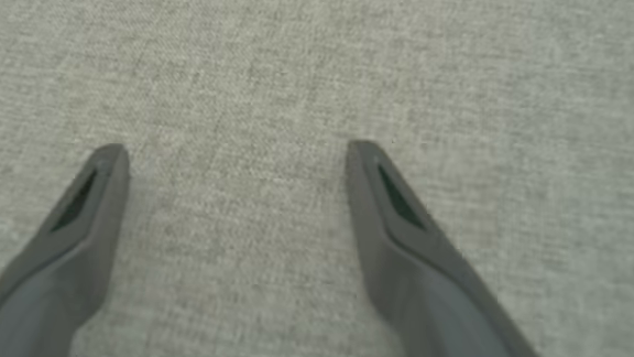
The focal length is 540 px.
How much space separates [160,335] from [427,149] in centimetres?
6.0

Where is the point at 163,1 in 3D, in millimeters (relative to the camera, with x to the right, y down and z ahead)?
(-40, -46, 135)

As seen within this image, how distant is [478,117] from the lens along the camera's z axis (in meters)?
0.116

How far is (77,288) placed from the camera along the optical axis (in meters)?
0.078

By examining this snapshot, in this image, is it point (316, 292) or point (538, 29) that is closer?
point (316, 292)

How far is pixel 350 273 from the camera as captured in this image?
3.81 inches

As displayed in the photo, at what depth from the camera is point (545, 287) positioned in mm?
97

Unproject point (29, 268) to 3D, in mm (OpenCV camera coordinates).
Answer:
(-40, 13, 72)

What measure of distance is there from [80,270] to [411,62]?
0.082 meters

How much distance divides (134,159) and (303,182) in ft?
0.114

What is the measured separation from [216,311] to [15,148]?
5.8cm

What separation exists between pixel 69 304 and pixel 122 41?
7.3 cm

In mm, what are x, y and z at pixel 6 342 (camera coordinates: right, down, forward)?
(-38, 20, 63)

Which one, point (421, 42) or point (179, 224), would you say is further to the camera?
point (421, 42)

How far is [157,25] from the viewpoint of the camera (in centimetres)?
12.9

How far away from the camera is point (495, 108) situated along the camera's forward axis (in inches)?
4.60

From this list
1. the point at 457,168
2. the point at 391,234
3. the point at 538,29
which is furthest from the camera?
the point at 538,29

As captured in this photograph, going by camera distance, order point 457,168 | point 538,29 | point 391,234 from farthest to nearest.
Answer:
point 538,29
point 457,168
point 391,234

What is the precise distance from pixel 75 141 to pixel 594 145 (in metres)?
0.103

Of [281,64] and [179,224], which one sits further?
[281,64]

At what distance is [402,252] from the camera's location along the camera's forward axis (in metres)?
0.085

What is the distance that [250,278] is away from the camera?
96 millimetres

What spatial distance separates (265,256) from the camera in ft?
0.321
